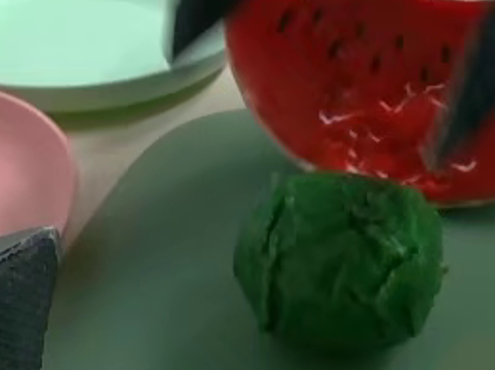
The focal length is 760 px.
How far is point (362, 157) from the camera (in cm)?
29.1
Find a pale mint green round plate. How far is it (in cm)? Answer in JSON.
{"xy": [65, 23], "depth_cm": 45.0}
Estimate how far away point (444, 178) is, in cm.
28.7
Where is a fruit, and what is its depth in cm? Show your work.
Position in the image: (337, 256)
Edges: (235, 248), (440, 277)
Span in pixels = √((440 − 235)² + (277 − 248)²) = 207 px
Physical span ≈ 5.9 cm
Distance = focal length × physical span ÷ span in pixels = 760 × 5.9 ÷ 207 = 21.7 cm
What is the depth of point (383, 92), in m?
0.29
